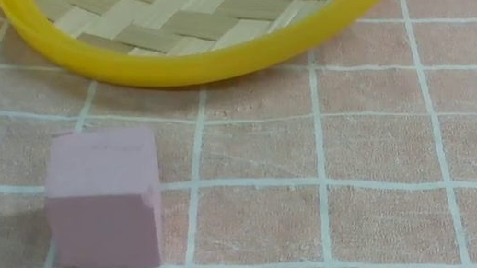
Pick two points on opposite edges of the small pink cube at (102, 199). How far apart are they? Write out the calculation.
Actual size ≈ 3.6 cm
Opposite edges: (46, 202), (160, 197)
Apparent size = √((160 - 46)² + (202 - 197)²) = 114 px
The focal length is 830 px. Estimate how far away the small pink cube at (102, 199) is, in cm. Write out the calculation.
Depth = focal length × actual size / apparent size = 830 × 3.6 / 114 = 26.2 cm
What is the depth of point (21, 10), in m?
0.39
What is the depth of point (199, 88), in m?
0.36
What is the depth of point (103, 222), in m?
0.27
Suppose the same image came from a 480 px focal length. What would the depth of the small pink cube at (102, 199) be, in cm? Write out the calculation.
Depth = focal length × actual size / apparent size = 480 × 3.6 / 114 = 15.2 cm
